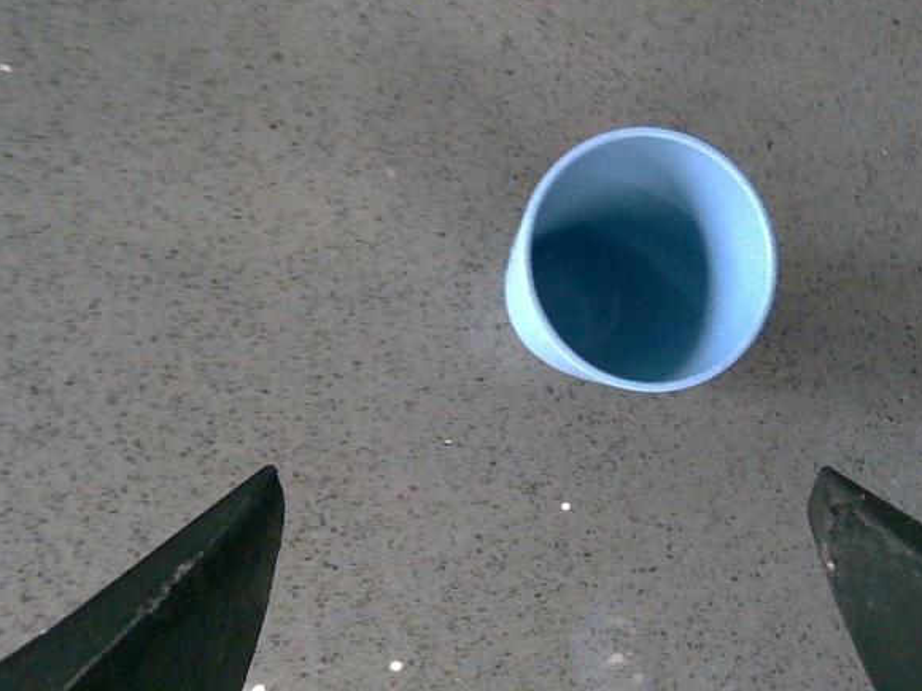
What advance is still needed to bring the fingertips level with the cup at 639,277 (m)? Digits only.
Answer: 0.177
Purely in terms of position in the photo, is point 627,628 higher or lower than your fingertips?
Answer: lower
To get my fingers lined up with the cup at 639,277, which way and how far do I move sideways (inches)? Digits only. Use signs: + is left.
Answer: -2.3
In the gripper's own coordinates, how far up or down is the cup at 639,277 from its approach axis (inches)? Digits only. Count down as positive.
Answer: 1.5
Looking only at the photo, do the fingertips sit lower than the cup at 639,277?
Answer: yes
